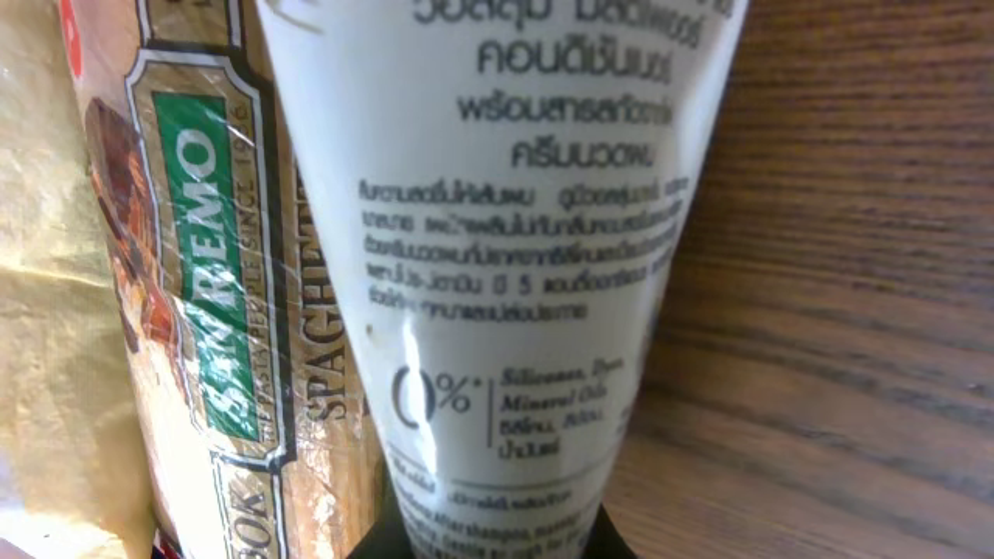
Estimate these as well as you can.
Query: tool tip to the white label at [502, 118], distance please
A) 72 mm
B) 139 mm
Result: A
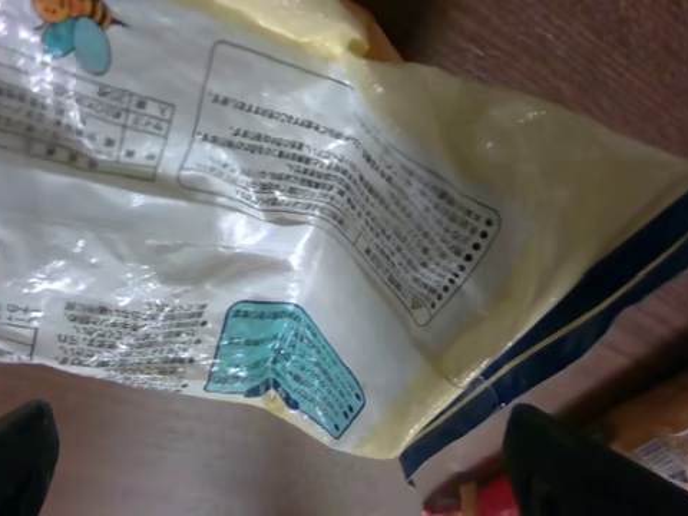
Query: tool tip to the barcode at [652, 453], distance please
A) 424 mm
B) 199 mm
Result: B
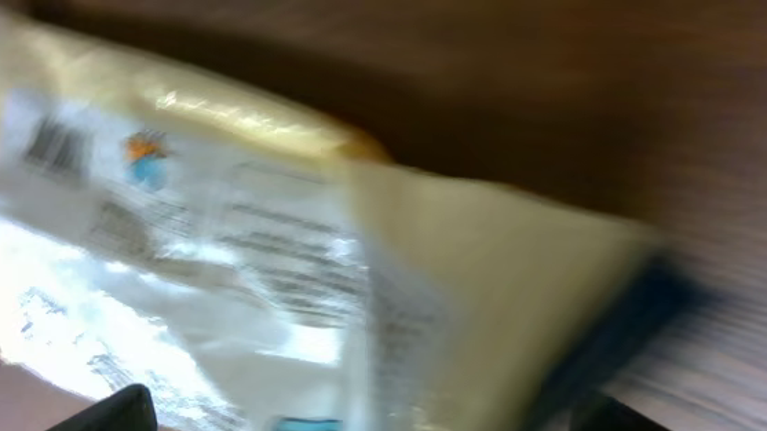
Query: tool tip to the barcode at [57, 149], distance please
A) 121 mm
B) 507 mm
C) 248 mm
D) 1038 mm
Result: A
